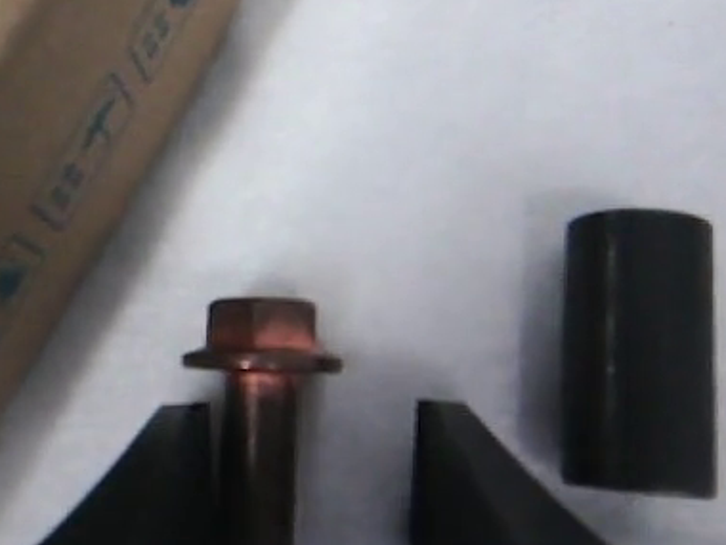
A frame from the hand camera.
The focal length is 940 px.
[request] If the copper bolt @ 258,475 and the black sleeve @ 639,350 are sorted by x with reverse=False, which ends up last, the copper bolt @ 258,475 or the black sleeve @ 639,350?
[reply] The black sleeve
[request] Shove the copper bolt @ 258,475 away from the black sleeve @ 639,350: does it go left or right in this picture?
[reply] Left
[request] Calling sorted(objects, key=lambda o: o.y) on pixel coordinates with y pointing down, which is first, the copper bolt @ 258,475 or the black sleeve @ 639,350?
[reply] The black sleeve
